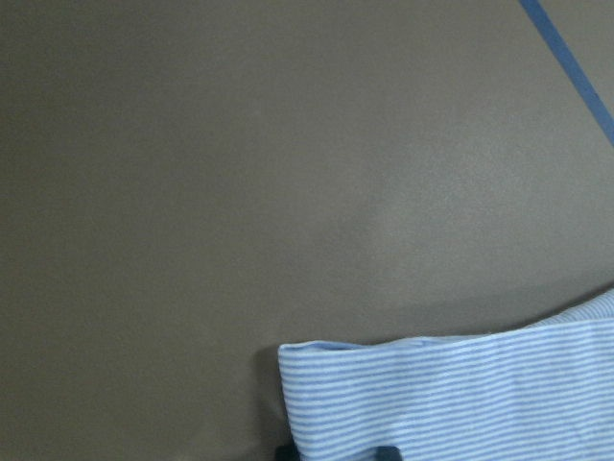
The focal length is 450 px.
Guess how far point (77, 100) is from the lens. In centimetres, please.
13.3
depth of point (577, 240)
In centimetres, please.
20.8
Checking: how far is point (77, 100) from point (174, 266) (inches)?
2.3
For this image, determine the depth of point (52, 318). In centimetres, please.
12.9
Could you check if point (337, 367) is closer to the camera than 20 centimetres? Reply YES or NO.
YES
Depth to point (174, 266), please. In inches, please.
5.6
